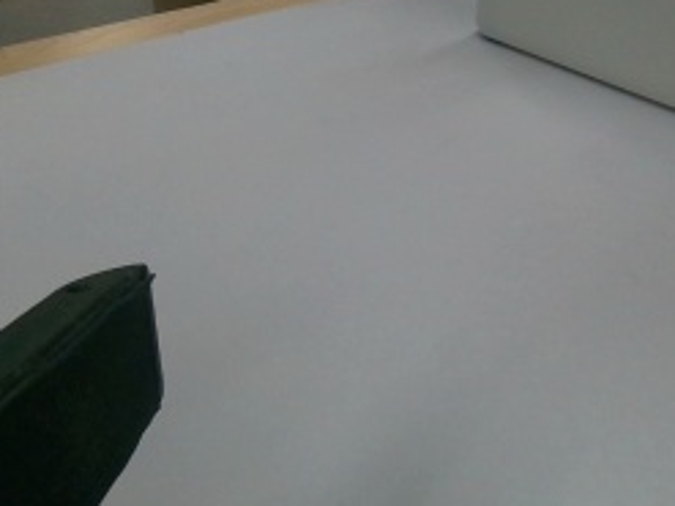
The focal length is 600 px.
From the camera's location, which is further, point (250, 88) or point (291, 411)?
point (250, 88)

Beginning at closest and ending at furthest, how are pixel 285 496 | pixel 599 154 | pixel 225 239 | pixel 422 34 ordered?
1. pixel 285 496
2. pixel 225 239
3. pixel 599 154
4. pixel 422 34

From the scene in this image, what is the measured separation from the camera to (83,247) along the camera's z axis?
0.250 meters

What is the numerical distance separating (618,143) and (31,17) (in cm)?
214.3

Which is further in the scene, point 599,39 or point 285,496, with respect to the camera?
point 599,39

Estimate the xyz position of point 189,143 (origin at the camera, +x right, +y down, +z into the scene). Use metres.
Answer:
(-0.076, -0.057, 0.315)

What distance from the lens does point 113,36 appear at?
461 mm

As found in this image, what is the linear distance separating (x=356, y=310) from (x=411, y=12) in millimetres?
344

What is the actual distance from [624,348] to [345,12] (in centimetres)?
36.5

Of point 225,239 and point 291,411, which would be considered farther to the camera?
point 225,239

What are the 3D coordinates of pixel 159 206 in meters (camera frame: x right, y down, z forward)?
(-0.079, -0.021, 0.273)

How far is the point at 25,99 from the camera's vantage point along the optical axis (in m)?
0.346

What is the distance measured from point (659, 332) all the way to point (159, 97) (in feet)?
0.953

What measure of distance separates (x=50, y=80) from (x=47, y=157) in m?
0.089

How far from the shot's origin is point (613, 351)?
0.212 metres

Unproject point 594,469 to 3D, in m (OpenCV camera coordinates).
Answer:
(0.079, 0.066, 0.175)

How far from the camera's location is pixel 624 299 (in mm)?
233

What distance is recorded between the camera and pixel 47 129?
0.321 m

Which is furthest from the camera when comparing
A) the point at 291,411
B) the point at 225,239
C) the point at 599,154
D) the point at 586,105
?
the point at 586,105

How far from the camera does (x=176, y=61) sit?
392mm

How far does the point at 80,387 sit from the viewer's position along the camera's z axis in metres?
0.073

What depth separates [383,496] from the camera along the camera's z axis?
0.169 metres

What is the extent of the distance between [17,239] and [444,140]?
0.211m
